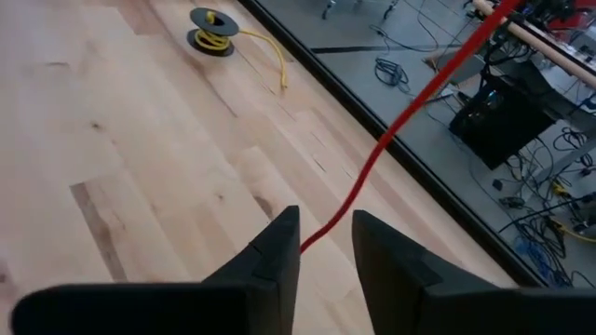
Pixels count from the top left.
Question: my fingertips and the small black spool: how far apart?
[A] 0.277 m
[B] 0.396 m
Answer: B

